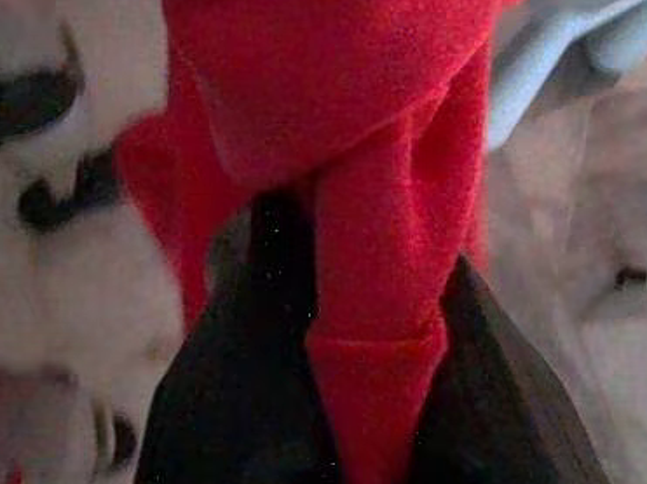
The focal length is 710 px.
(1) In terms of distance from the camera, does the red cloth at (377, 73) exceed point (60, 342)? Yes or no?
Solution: no
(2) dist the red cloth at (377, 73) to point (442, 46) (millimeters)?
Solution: 6 mm or so.
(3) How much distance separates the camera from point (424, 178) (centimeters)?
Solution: Somewhere near 6 cm.
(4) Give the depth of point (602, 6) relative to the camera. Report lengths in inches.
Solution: I'd say 27 in.
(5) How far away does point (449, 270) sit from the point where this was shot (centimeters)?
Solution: 6 cm or so.
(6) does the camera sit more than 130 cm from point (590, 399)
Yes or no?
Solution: no
